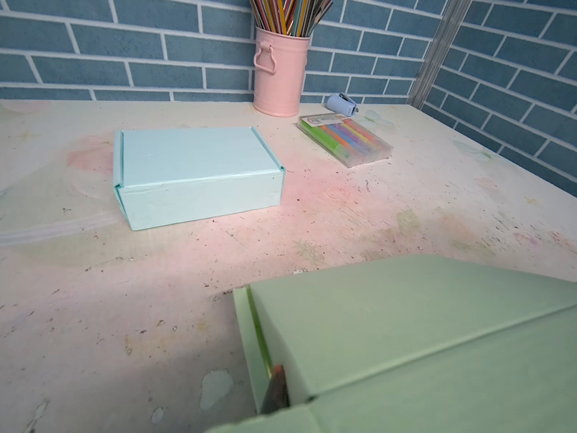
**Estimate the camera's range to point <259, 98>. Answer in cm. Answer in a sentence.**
That's 48.3cm.

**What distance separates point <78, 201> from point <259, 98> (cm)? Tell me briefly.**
Around 34.5cm, point to point.

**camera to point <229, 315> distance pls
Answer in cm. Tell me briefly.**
Maybe 17.9cm.

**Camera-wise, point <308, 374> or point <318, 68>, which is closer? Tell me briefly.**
Should be point <308, 374>.

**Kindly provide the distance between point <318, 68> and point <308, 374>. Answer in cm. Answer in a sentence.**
My estimate is 62.4cm.

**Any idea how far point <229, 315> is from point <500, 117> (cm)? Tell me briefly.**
~72.4cm

